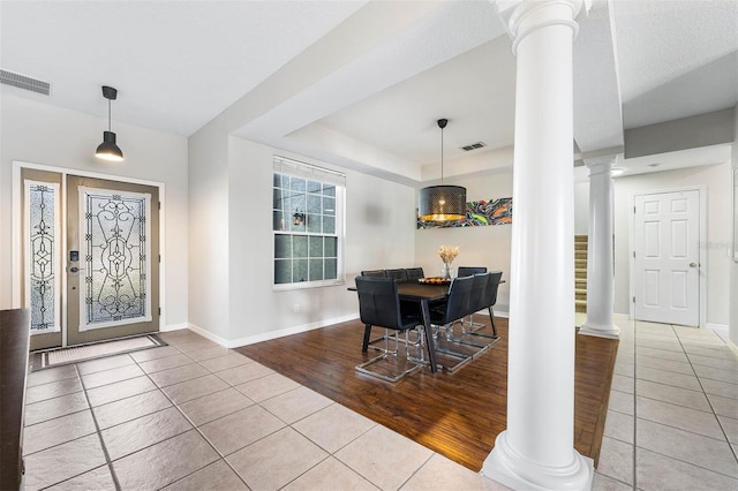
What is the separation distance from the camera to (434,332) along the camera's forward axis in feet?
14.4

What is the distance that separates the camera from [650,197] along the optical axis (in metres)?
5.14

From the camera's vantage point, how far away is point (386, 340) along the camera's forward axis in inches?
134

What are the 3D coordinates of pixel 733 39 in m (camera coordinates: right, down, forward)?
(2.71, -1.53, 2.41)

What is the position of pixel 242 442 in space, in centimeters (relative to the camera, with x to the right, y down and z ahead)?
(-76, 119, 196)

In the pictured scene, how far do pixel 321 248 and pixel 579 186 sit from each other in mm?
7127

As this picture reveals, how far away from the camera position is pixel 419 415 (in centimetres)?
226

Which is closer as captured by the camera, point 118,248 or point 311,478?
point 311,478

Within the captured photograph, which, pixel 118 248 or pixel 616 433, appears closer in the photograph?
pixel 616 433

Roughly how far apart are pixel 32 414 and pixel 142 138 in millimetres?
3274

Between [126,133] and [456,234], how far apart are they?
523 cm

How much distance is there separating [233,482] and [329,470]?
0.48m

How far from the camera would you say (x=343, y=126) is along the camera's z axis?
436cm

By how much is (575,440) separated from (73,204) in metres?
5.28

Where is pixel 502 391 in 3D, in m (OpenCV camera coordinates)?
(1.09, 1.19, 2.64)

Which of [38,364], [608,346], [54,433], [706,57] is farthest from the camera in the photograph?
[608,346]

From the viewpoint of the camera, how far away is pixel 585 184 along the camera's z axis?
8.38 meters

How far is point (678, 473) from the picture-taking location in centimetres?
170

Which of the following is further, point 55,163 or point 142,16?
point 55,163

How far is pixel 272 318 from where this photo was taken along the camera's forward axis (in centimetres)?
418

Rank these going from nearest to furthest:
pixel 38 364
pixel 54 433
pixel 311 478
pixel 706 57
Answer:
pixel 311 478, pixel 54 433, pixel 706 57, pixel 38 364

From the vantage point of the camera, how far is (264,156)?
4109 mm

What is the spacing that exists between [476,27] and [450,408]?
2.52 m
